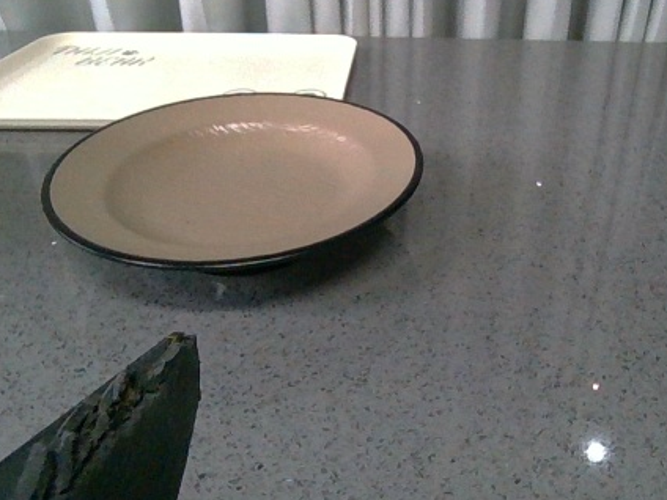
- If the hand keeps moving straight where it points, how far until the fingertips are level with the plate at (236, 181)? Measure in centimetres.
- 29.6 cm
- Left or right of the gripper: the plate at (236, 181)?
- Left
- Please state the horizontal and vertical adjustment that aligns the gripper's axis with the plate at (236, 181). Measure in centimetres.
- 11.0 cm left; 12.2 cm down
